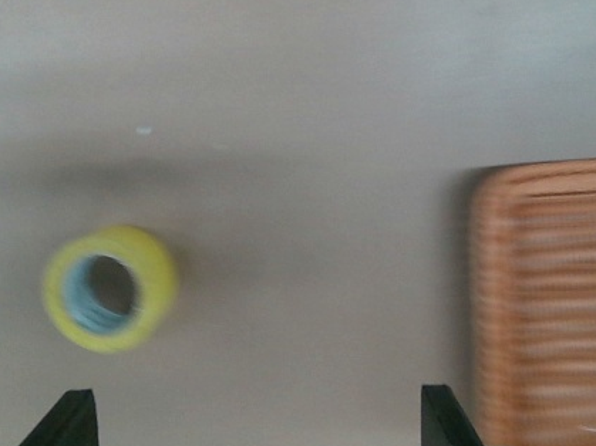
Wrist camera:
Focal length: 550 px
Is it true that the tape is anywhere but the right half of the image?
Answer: yes
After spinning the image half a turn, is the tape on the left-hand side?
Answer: no
